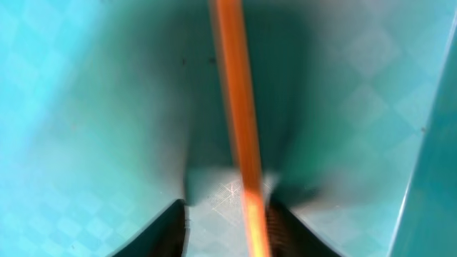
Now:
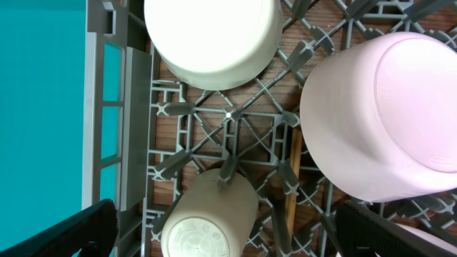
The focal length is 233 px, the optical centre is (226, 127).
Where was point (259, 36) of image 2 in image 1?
out of view
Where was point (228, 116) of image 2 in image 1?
out of view
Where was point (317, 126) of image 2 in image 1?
out of view
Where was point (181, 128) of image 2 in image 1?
out of view
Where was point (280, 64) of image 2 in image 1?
out of view
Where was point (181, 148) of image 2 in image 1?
out of view
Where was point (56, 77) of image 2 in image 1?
out of view
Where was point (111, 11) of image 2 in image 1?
out of view
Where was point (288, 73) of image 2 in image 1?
out of view
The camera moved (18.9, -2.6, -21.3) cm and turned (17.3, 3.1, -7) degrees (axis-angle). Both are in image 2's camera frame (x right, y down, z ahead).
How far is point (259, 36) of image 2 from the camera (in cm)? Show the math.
In image 1: out of view, so can't triangulate
Estimated depth: about 16.8 cm
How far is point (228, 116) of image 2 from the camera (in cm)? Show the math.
In image 1: out of view, so can't triangulate
Estimated depth: about 24.6 cm
